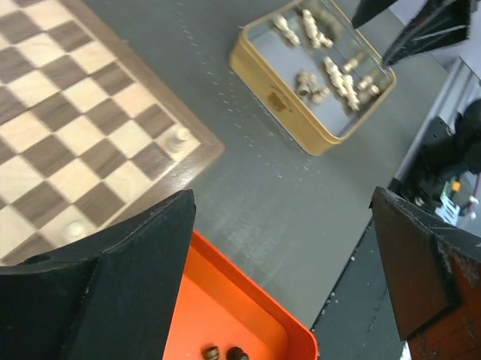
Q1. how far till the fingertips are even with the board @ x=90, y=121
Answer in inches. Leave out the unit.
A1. 5.5

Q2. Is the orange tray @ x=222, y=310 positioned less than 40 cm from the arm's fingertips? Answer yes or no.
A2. yes

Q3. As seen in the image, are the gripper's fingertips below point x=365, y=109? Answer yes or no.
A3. yes

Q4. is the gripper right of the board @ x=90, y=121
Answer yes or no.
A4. yes

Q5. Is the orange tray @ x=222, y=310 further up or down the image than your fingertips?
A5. down

